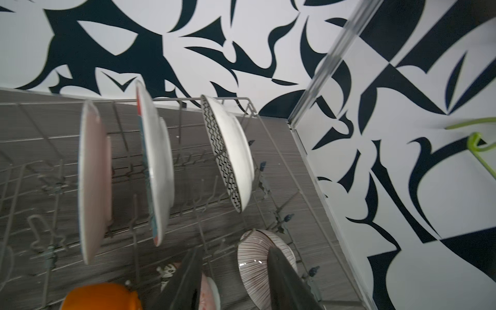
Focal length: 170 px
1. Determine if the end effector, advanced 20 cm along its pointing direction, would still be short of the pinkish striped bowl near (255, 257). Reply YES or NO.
NO
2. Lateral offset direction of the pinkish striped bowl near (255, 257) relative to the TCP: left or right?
Right
